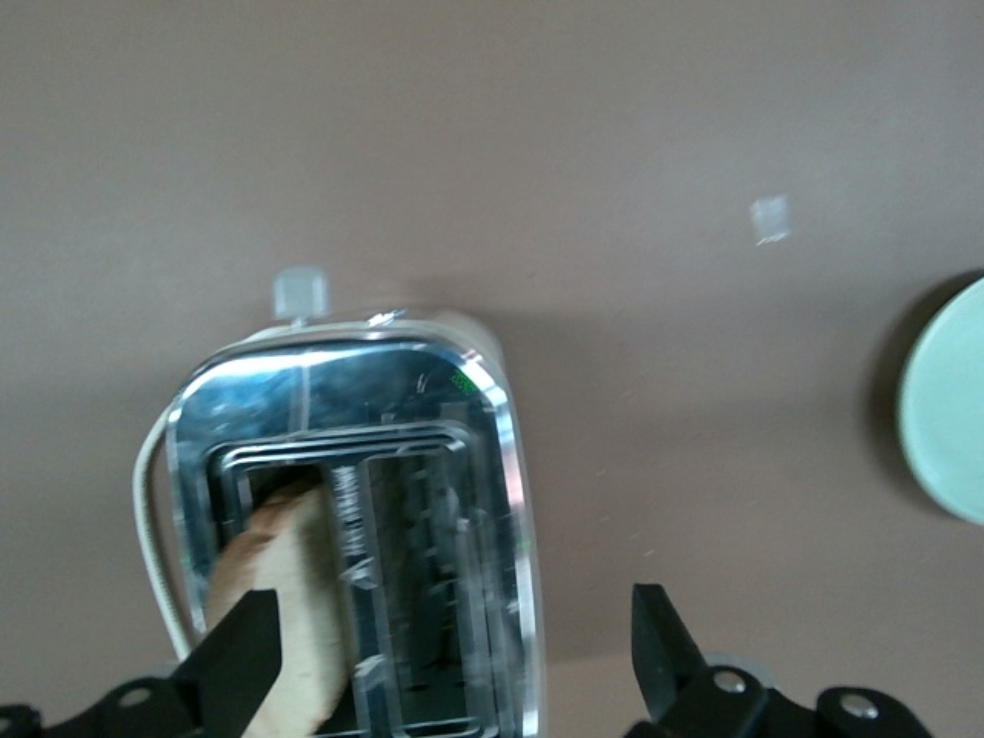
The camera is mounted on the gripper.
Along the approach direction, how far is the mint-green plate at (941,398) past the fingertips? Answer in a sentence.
For the fingertips to be even with the mint-green plate at (941,398), the arm must advance 28.0 centimetres.
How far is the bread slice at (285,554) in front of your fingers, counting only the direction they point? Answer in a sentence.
For the fingertips to be even with the bread slice at (285,554), the arm must advance 8.5 centimetres.
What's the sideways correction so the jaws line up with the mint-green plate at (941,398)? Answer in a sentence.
The side offset from the fingertips to the mint-green plate at (941,398) works out to 34.2 centimetres to the right.
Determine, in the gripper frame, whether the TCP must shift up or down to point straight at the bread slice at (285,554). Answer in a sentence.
To aim directly at the bread slice at (285,554), the end effector must shift, in its own frame, down.
